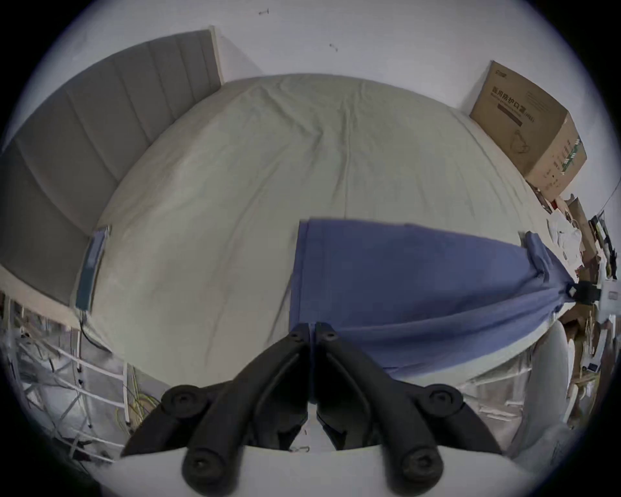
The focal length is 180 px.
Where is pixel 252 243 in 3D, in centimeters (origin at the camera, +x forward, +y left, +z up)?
(20.0, 6.5, 0.6)

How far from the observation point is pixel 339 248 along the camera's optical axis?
0.196m

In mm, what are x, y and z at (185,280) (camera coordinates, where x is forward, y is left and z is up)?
(176, 142, -35)

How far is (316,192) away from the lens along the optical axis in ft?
0.778

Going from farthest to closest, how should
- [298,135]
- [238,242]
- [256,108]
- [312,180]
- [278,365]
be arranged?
[256,108], [298,135], [312,180], [238,242], [278,365]

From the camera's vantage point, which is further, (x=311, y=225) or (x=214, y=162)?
(x=214, y=162)

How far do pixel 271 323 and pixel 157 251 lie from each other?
0.598 ft

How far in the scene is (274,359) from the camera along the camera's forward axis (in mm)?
68

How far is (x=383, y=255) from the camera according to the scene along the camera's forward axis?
19.3 cm

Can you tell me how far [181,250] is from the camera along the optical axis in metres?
0.193

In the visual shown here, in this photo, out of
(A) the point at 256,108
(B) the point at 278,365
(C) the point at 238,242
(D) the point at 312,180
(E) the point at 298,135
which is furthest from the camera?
(A) the point at 256,108

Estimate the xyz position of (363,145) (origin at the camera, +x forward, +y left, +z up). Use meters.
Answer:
(0.299, -0.098, 0.193)

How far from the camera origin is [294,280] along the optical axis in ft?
0.594

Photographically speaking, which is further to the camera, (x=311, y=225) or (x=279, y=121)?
(x=279, y=121)

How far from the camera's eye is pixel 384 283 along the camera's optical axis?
176 mm

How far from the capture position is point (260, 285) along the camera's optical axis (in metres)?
0.179

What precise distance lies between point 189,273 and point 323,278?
0.498 feet

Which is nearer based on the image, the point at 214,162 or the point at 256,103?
the point at 214,162

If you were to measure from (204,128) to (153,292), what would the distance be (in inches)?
15.64

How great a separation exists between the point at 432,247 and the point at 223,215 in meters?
0.269

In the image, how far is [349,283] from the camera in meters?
0.179

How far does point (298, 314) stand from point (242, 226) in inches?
4.82

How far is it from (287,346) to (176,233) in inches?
8.68
